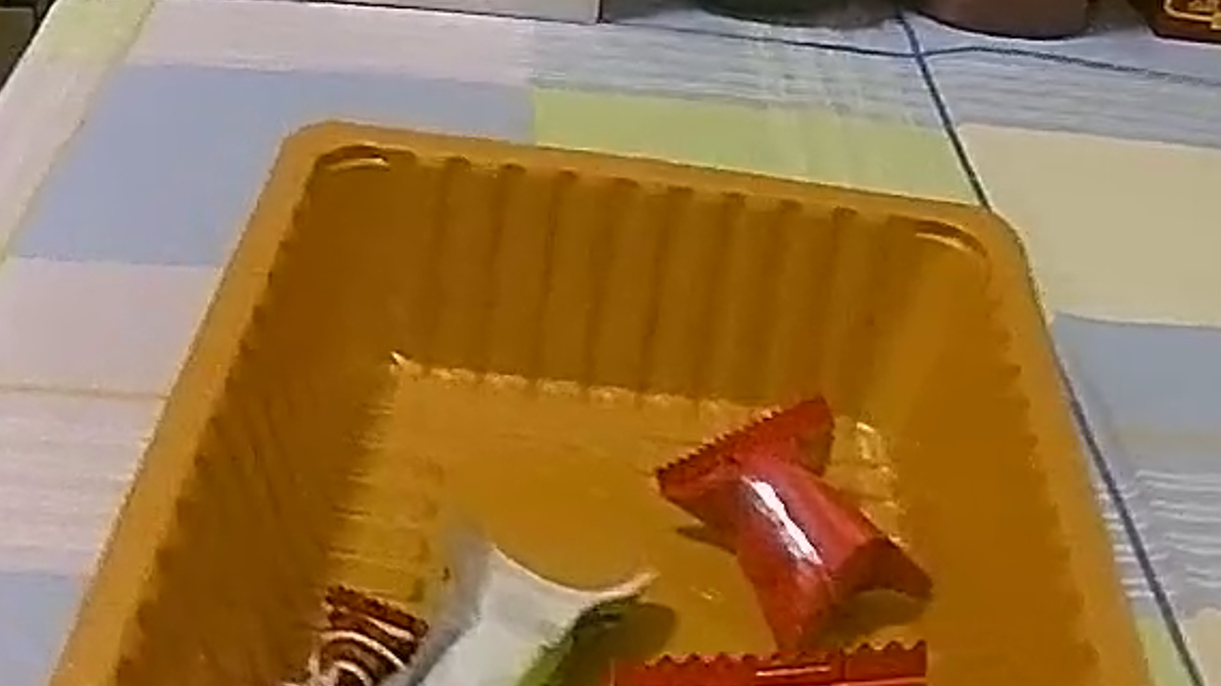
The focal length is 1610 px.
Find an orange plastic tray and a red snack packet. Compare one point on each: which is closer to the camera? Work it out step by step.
Orange plastic tray: at (440, 337), depth ~ 46.7 cm
Red snack packet: at (810, 549), depth ~ 39.6 cm
Comparison: 39.6 < 46.7
Answer: red snack packet
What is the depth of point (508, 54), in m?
0.652
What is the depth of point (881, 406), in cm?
48.3
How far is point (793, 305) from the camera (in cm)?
47.3
